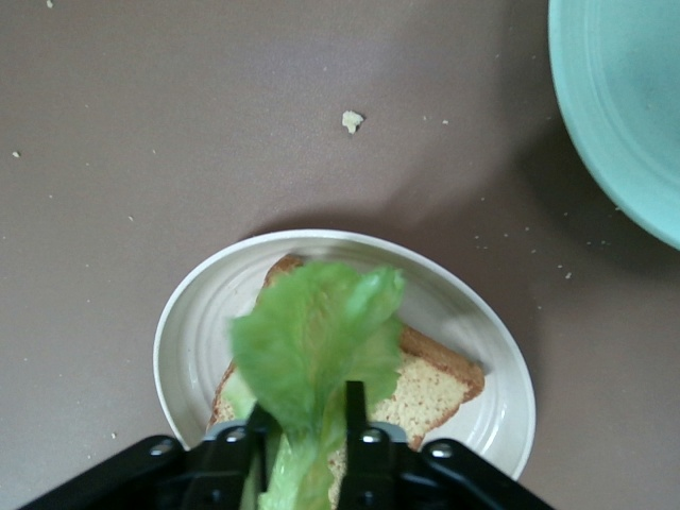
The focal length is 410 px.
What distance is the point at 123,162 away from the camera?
215 mm

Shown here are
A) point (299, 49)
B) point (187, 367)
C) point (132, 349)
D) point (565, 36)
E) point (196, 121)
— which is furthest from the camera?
point (132, 349)

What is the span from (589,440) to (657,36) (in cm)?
19.2

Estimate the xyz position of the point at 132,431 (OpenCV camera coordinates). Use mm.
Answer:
(-152, 127, 295)

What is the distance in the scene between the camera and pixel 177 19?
0.18 m

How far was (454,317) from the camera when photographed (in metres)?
0.20

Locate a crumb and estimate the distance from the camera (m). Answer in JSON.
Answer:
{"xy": [351, 121], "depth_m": 0.181}

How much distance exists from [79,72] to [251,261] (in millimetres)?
127

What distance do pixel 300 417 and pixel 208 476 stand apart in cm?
3.9

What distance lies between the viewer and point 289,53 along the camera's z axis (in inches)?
7.01

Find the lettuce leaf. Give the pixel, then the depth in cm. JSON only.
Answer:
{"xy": [313, 344], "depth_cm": 14.0}

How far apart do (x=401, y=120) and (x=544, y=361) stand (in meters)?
0.14

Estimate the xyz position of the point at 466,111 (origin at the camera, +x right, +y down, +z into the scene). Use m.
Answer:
(0.052, -0.061, 0.170)

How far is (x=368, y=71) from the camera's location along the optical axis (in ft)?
0.57

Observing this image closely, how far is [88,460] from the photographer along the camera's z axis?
31.7 centimetres

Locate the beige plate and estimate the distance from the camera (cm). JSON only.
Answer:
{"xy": [192, 340], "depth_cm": 23.1}

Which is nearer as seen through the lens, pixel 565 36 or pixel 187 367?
pixel 565 36

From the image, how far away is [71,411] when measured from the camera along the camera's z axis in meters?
0.30

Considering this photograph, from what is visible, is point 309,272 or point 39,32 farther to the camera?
point 39,32

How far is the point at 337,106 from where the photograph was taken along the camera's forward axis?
18.2 centimetres
